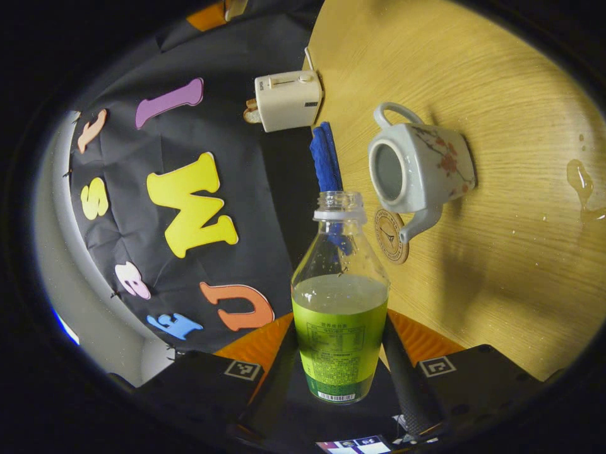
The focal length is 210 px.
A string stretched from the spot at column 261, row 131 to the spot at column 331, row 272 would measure 24.4 inches.
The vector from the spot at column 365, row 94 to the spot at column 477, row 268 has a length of 11.3 inches.
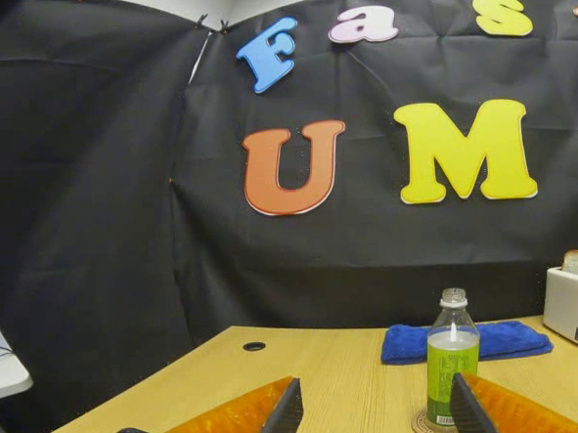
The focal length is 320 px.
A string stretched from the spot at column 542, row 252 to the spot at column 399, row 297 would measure 14.5 inches.
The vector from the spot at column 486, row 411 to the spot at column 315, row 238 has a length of 27.0 inches.
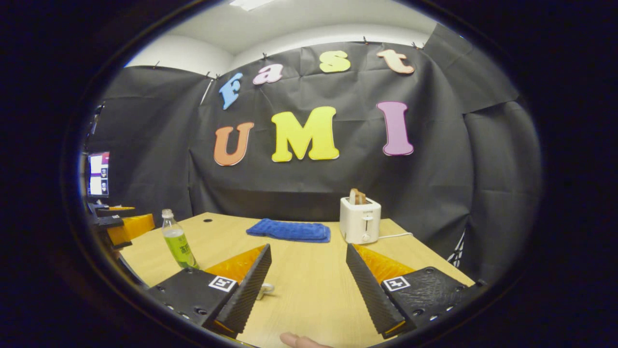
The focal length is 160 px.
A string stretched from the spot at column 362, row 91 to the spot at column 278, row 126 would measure 20.3 inches.
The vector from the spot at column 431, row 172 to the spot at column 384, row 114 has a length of 15.1 inches.
